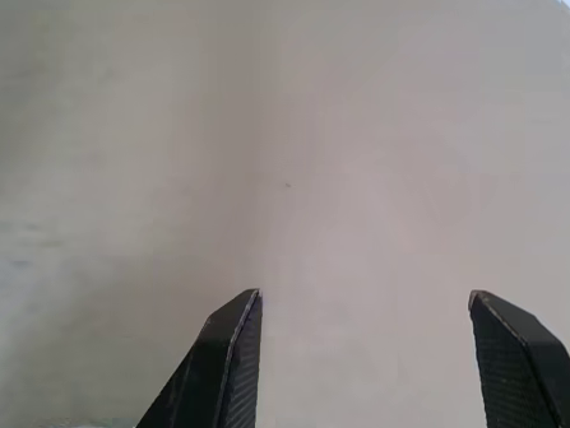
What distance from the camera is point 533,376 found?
71 millimetres

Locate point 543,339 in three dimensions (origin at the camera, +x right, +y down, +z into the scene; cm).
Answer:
(4.1, 2.0, 7.7)

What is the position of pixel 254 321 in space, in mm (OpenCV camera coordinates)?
(-6, 20, 95)

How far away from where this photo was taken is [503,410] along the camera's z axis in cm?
8.2

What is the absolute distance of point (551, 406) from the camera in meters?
0.07

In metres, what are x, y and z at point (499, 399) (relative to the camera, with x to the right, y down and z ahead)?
(0.037, 0.032, 0.084)

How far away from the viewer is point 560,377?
2.76 inches

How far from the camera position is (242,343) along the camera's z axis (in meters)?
0.09

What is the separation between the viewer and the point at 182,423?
0.07 meters

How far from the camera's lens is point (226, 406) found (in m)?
0.07

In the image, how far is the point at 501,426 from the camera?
0.270 ft

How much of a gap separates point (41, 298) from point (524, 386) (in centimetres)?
24.7

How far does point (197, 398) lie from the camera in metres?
0.07
